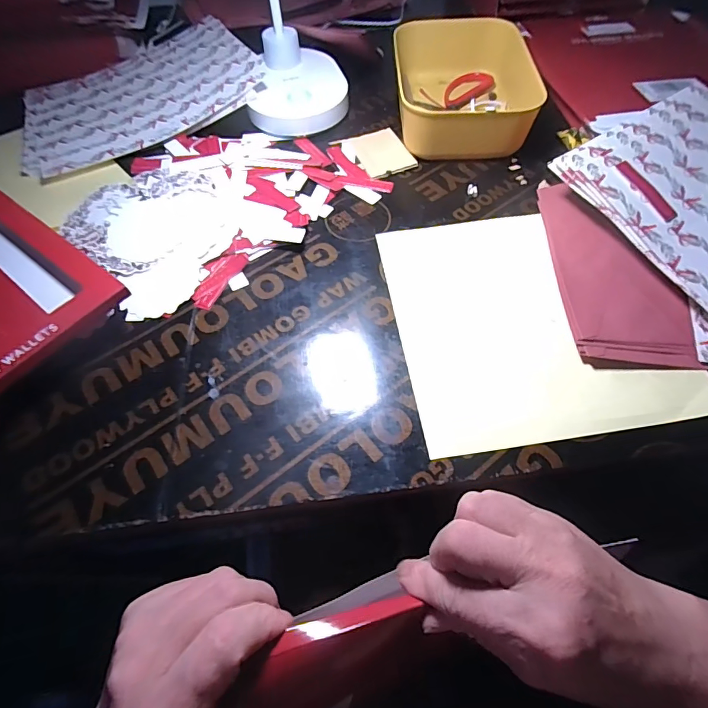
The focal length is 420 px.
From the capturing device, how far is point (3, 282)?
0.332m

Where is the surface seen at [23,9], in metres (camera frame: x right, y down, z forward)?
(-0.425, -0.444, 0.544)

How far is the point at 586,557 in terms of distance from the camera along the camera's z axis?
198 millimetres

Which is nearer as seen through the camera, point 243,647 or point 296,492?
point 243,647

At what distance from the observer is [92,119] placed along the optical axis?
1.630 ft

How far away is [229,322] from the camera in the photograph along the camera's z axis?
34.6 centimetres

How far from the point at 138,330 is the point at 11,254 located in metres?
0.124

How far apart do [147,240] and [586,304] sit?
37.7 centimetres

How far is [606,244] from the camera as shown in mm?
355

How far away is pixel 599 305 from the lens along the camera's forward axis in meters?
0.328

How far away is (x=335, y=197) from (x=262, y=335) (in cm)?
17.1

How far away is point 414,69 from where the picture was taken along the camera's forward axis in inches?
20.39

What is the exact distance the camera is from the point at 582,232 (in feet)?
1.198

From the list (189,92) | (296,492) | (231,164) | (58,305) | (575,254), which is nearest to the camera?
(296,492)

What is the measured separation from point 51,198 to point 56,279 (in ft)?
0.515

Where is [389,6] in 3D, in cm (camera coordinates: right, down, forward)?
(5.1, -50.3, 61.1)

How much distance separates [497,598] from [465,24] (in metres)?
0.574

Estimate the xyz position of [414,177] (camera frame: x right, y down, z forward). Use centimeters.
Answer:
(6.2, -18.2, 43.5)

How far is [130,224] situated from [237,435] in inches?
9.27

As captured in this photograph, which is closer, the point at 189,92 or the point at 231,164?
the point at 231,164

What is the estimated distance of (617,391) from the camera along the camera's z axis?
304 mm

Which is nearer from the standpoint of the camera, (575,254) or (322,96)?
(575,254)

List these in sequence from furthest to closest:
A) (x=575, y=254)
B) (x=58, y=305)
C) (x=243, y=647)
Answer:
(x=575, y=254) > (x=58, y=305) > (x=243, y=647)
